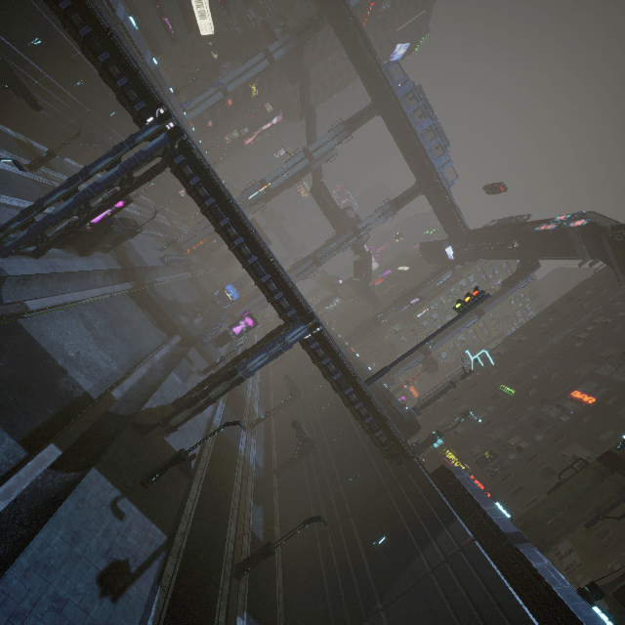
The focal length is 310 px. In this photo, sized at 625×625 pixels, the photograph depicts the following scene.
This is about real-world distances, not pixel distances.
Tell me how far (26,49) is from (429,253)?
65.1m

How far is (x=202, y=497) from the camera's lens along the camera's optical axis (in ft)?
62.4

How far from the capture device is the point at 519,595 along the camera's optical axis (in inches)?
540

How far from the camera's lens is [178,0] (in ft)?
139

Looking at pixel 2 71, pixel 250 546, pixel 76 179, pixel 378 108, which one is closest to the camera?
pixel 76 179

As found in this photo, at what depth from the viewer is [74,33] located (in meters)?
16.0

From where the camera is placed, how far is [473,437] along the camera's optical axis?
112 feet

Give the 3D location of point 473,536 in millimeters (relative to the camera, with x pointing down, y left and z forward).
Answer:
(11733, -8410, 16359)

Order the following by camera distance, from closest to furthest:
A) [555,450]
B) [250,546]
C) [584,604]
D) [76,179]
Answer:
[584,604] → [76,179] → [250,546] → [555,450]

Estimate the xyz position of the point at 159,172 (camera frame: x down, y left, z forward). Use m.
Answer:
(-8.81, 9.61, 19.64)

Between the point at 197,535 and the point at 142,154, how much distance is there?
20.8 m

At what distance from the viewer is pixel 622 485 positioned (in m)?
18.0

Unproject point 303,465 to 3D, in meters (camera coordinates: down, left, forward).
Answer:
(14.52, 0.88, 29.69)

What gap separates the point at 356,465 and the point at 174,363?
1792 cm

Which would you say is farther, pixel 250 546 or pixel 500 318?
pixel 500 318

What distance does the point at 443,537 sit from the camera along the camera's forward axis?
1706cm

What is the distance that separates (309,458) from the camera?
30031 millimetres

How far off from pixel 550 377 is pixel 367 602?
30.6m

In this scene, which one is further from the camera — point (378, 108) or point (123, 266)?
point (378, 108)

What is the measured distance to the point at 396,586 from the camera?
16.6m

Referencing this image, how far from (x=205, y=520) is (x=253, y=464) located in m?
10.0

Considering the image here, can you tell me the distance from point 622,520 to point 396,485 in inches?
935

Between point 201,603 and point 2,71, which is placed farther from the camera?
point 2,71
